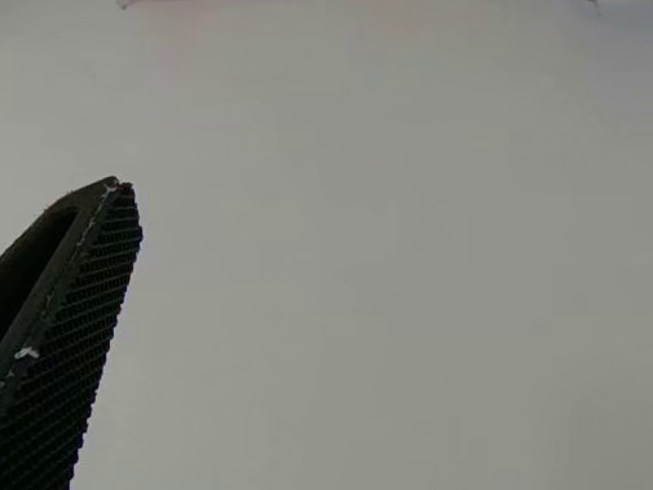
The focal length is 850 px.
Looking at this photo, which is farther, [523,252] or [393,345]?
[523,252]

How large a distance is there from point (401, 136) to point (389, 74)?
6.4 centimetres

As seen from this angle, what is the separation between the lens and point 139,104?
445mm

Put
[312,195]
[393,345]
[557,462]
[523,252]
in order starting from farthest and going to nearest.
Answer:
[312,195] → [523,252] → [393,345] → [557,462]

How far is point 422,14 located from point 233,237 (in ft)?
0.74

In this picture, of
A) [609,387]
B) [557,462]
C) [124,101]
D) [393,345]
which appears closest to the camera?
[557,462]

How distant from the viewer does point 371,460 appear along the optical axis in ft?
0.84

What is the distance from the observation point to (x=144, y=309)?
321 mm

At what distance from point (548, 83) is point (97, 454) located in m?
0.29

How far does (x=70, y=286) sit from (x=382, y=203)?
0.26 m

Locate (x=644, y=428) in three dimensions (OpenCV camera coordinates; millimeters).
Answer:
(99, 57, 256)

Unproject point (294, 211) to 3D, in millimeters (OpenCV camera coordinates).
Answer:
(-13, -14, 360)

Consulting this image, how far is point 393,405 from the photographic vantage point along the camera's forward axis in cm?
27.4

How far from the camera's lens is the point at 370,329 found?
0.989 feet

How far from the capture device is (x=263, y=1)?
53.6cm

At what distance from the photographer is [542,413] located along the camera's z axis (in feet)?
0.87

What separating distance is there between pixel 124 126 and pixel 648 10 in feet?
1.01

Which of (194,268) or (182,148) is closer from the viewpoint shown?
(194,268)

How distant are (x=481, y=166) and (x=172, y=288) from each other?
0.479ft

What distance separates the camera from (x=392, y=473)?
0.25 metres

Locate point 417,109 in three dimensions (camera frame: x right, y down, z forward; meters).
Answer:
(0.046, -0.068, 0.418)

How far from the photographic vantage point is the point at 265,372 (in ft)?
0.95

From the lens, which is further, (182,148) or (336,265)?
(182,148)
